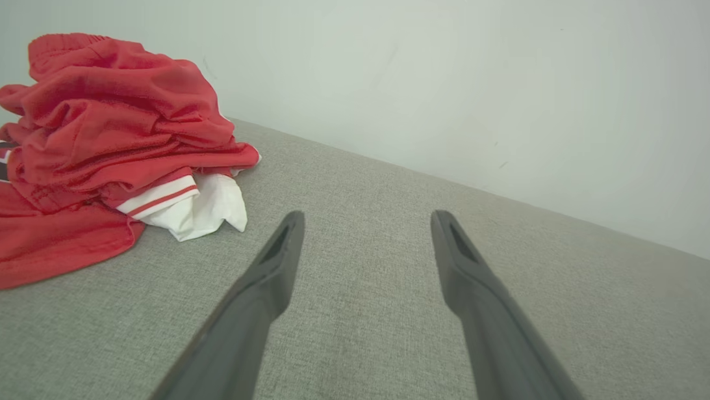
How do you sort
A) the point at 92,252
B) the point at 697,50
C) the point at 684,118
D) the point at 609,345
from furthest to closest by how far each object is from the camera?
the point at 684,118 > the point at 697,50 > the point at 609,345 > the point at 92,252

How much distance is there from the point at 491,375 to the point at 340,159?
396 mm

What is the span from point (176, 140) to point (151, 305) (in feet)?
0.447

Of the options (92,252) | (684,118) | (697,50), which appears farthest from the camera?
(684,118)

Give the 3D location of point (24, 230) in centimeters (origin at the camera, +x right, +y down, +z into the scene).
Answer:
(-20.8, 1.9, 19.3)

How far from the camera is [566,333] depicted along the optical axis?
25.5 centimetres

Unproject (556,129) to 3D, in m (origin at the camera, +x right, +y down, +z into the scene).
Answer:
(0.374, -0.132, 0.577)

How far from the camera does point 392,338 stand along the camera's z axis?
0.712 ft

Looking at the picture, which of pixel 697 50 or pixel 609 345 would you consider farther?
pixel 697 50

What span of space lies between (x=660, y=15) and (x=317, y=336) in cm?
69.1

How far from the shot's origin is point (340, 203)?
1.103 ft

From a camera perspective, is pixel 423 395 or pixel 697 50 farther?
pixel 697 50

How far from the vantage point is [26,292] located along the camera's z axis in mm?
191

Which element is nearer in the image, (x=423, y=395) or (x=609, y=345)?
(x=423, y=395)

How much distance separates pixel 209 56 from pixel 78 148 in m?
0.469

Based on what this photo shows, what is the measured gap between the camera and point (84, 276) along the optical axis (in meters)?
0.208

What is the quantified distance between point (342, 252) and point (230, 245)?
9.1 centimetres

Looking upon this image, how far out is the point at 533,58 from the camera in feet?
1.738

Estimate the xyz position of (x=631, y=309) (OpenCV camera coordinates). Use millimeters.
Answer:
(284, 112, 304)

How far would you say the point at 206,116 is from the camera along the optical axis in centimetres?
28.6

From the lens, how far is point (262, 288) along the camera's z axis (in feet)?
0.251

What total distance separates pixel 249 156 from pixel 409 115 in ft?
1.182

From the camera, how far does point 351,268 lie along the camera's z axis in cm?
26.0
